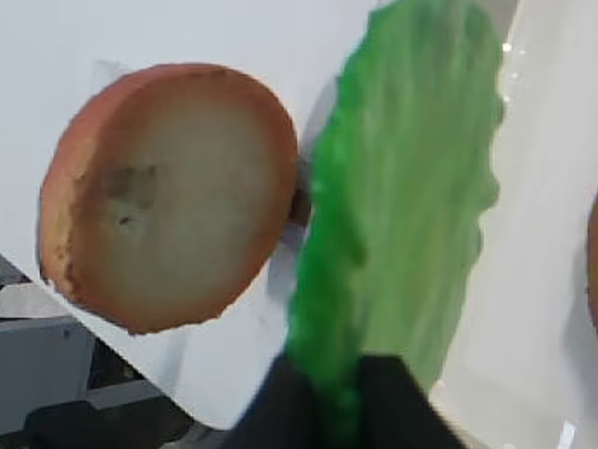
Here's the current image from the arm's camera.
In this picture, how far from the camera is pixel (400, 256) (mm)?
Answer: 130 mm
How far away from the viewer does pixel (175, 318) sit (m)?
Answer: 0.291 m
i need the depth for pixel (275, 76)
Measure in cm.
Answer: 33.5 cm
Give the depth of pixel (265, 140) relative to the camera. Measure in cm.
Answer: 29.3 cm
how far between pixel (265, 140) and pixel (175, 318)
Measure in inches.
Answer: 2.7 in
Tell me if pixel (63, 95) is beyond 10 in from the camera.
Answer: yes
